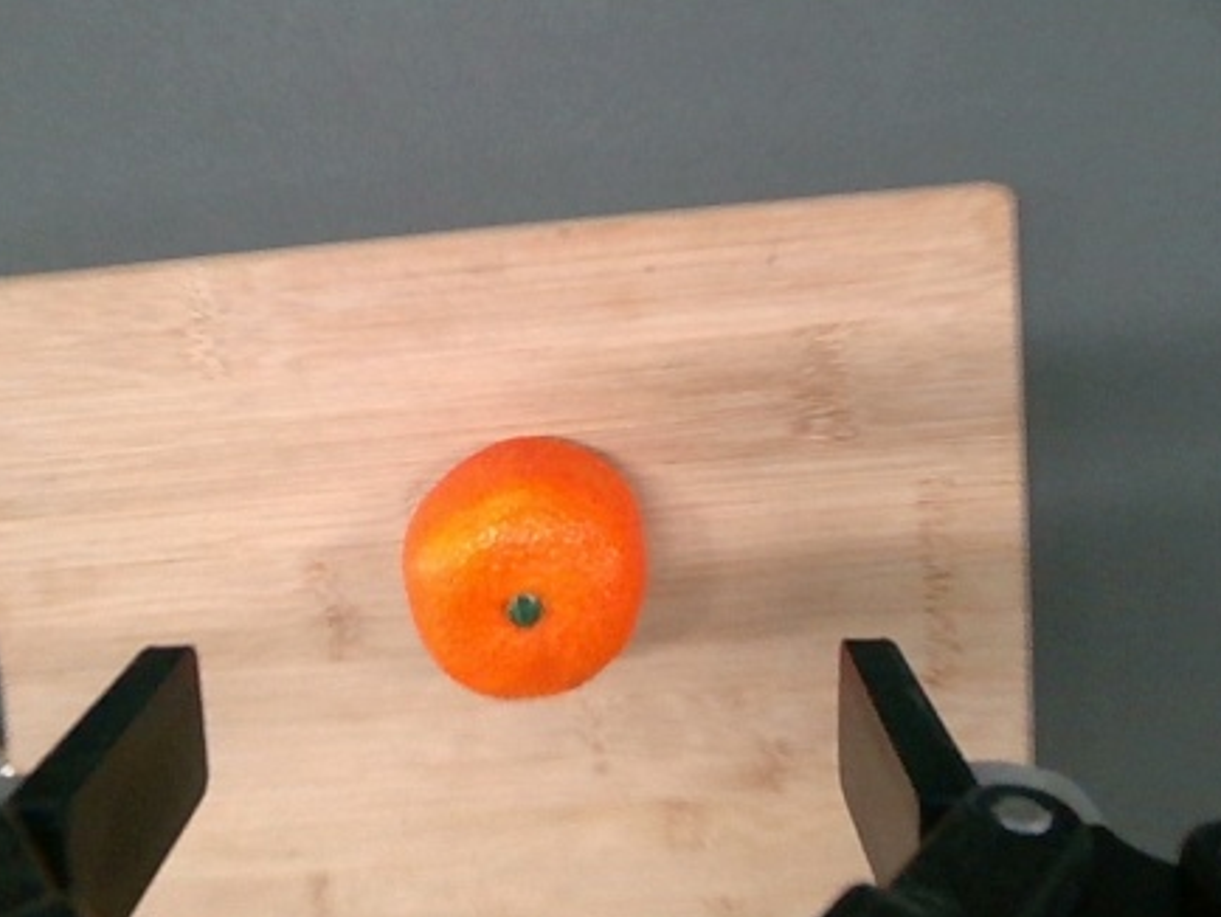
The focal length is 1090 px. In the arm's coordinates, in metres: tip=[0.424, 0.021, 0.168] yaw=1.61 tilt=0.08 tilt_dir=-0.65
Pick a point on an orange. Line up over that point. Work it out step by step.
Orange: pixel (524, 566)
Spot straight below the gripper: (585, 437)
Error right in the picture ≈ -0.013 m
Error up in the picture ≈ -0.022 m
Picture right, in the arm's axes = (cos(yaw), sin(yaw)) = (cos(1.61), sin(1.61)) = (-0.039, 0.999)
Picture up, in the arm's axes = (-sin(yaw), cos(yaw)) = (-0.999, -0.039)
Move = error right × picture right + error up × picture up = -0.013 × (-0.039, 0.999) + (-0.022) × (-0.999, -0.039) = (0.022, -0.012) m
New position = tip + move = (0.424, 0.021) + (0.022, -0.012) = (0.446, 0.009) m
Distance to move = √(0.022² + (-0.012)²) = 0.025 m
Lined up before moving (within 0.02 m)? 0.025 ≥ 0.02, so no
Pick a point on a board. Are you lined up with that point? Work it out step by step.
Board: pixel (811, 375)
Spot straight below the gripper: (585, 437)
Error right in the picture ≈ 0.067 m
Error up in the picture ≈ 0.016 m
Picture right, in the arm's axes = (cos(yaw), sin(yaw)) = (cos(1.61), sin(1.61)) = (-0.039, 0.999)
Picture up, in the arm's axes = (-sin(yaw), cos(yaw)) = (-0.999, -0.039)
Move = error right × picture right + error up × picture up = 0.067 × (-0.039, 0.999) + 0.016 × (-0.999, -0.039) = (-0.019, 0.066) m
New position = tip + move = (0.424, 0.021) + (-0.019, 0.066) = (0.405, 0.087) m
Distance to move = √((-0.019)² + 0.066²) = 0.069 m
Lined up (within 0.02 m)? 0.069 ≥ 0.02, so no
